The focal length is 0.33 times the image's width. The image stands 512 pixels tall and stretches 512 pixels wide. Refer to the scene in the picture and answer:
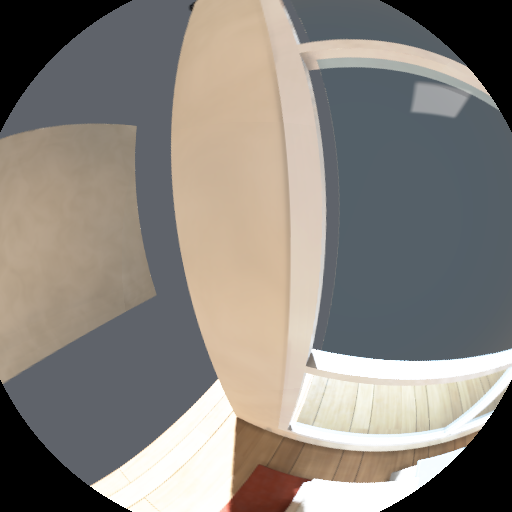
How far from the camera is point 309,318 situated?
11.57 inches

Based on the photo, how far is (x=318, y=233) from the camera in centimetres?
24.3

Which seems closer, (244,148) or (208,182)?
(244,148)

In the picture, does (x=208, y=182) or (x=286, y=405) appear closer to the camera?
(x=208, y=182)

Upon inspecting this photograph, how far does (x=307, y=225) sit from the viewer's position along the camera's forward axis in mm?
248

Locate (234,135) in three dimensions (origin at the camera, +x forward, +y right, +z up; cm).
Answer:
(25.9, -4.0, 22.2)

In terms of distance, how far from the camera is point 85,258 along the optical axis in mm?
1362

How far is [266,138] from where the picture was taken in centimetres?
23.6

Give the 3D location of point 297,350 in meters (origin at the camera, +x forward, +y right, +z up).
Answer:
(0.332, 0.092, -0.209)

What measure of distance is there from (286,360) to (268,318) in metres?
0.13

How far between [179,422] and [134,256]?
7.006 feet

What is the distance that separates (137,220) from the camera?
2005mm

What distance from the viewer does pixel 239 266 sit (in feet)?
1.12

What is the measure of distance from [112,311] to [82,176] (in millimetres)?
1832

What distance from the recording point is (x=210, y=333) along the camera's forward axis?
48.7cm

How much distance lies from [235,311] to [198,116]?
0.47m

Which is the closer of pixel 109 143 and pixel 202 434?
pixel 202 434

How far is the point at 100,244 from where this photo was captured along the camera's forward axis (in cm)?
154.4

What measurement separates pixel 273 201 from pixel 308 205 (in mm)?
59

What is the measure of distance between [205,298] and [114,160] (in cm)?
247.4

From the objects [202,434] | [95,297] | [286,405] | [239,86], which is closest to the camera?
[239,86]

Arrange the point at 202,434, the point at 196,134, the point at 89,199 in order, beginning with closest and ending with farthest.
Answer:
the point at 196,134
the point at 202,434
the point at 89,199

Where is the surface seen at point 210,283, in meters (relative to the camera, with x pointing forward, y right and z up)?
(0.405, -0.111, -0.067)
